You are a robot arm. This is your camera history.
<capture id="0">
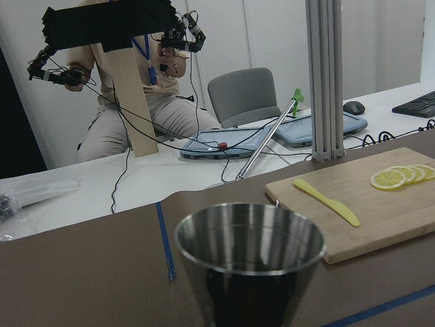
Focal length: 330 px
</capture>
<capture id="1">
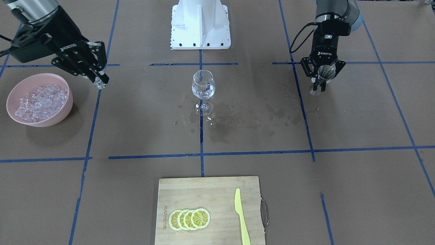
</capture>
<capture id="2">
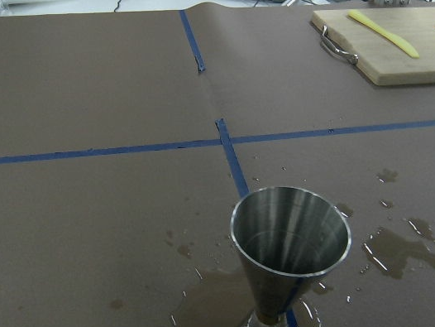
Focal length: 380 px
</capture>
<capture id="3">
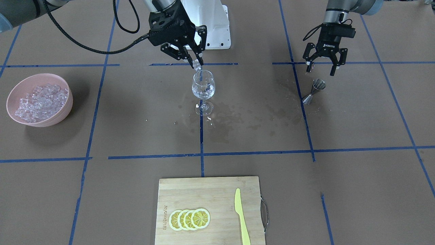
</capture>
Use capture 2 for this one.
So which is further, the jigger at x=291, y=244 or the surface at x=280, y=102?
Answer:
the surface at x=280, y=102
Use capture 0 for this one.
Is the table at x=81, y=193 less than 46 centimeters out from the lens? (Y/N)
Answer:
N
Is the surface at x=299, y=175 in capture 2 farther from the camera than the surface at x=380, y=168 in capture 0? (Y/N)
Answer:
N
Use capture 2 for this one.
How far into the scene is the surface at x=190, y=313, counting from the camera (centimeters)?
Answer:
approximately 24.7 centimeters
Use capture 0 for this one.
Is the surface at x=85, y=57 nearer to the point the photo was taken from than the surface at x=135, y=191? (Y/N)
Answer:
N
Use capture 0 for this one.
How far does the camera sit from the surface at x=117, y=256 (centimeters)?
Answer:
approximately 55.2 centimeters
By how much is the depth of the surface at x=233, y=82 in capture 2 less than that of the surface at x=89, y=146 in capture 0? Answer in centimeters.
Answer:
91.7 centimeters
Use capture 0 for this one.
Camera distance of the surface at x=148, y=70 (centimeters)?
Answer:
approximately 164.8 centimeters
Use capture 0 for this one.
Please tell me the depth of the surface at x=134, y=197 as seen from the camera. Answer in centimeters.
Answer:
approximately 97.5 centimeters
